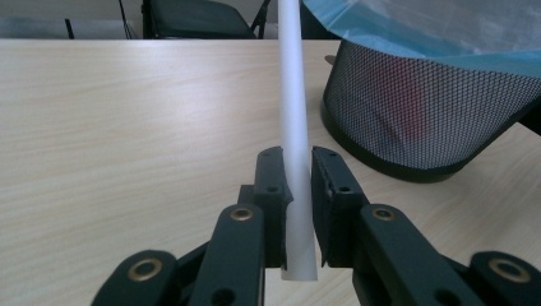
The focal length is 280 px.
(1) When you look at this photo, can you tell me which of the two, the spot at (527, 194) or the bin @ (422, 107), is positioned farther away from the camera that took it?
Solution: The spot at (527, 194).
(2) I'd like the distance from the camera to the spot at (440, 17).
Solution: ~0.181 m.
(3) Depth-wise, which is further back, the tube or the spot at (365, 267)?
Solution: The tube.
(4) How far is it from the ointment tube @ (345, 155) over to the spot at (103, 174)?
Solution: I can't find the ointment tube in this picture.
